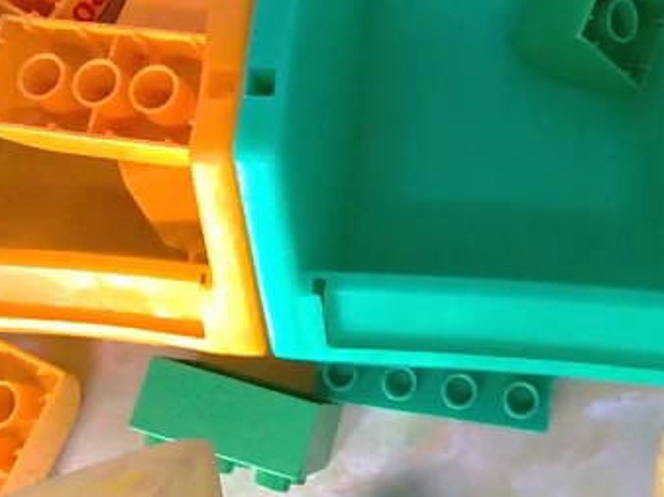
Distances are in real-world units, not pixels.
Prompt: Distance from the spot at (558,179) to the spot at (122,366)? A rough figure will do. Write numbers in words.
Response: Fifteen centimetres

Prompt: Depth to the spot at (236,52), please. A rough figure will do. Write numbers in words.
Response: Seventeen centimetres

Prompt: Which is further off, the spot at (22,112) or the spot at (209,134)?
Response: The spot at (22,112)

